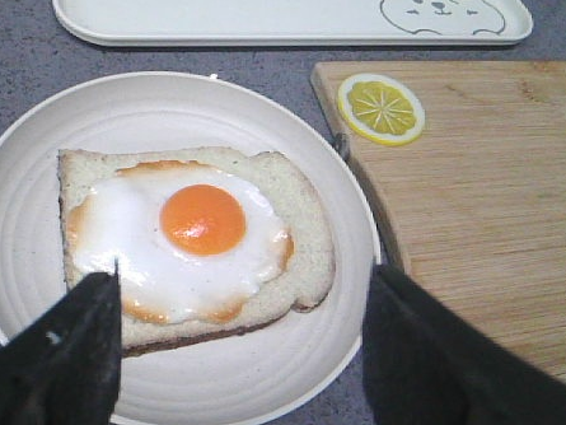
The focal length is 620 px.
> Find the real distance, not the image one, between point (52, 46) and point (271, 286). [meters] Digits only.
0.206
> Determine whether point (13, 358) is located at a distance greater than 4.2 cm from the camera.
yes
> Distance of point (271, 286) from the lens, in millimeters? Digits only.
301
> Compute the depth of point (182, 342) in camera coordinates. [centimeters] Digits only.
28.3
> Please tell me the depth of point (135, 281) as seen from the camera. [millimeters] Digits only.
275
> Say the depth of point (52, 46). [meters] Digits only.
0.372
